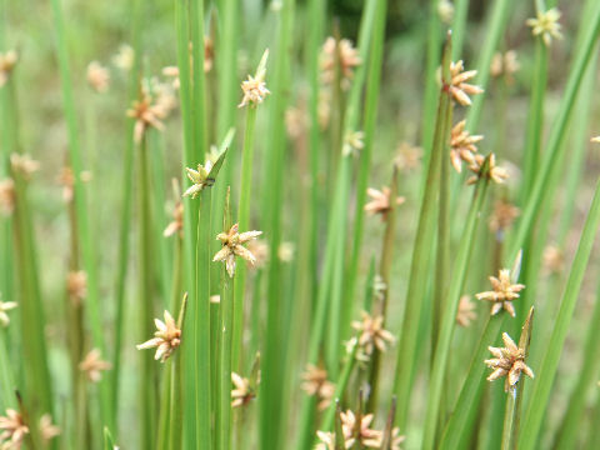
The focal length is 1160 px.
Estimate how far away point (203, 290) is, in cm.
42.7
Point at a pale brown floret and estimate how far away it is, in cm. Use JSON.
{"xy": [508, 363], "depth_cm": 42.7}
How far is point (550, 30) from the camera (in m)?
0.546
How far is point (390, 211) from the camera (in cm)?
54.1
